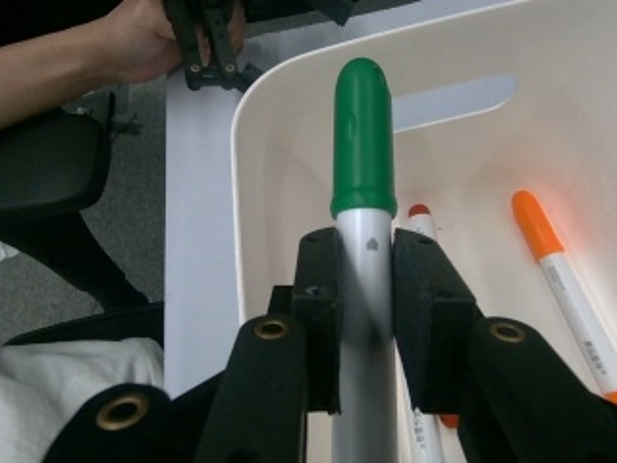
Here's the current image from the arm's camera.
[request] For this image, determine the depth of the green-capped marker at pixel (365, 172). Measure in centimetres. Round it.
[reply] about 11 cm
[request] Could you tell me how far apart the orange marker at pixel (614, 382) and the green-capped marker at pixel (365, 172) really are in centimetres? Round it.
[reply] about 20 cm
